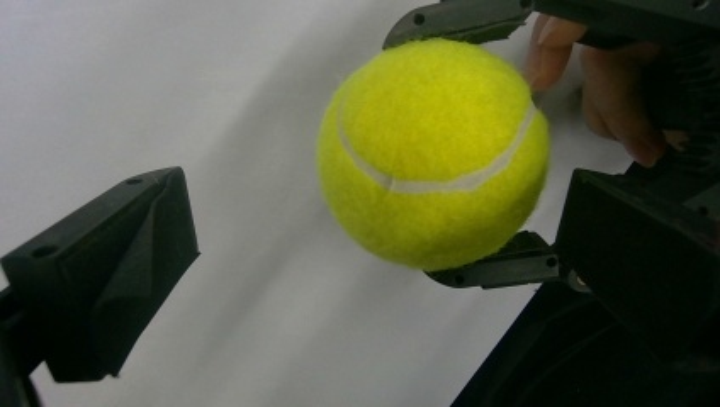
I need the actual distance from pixel 600,60 to pixel 379,90, not the on-screen one. Measure in metres.
Answer:
~0.106 meters
Compute the norm of the vector from pixel 145,216 to pixel 148,53. Measure in metres.
Answer:
~0.118 meters
Of pixel 379,90 and pixel 77,107, which one is farther from the camera?
Answer:
Pixel 77,107
Going by depth from the camera, is pixel 600,60 the nearer one relative to pixel 145,216?
Answer:
No
Which is the more distant of pixel 603,68 and pixel 620,273?
Answer:
Pixel 603,68
For this image, determine the depth of pixel 148,53. Measure in metres.
Answer:
~0.154 meters
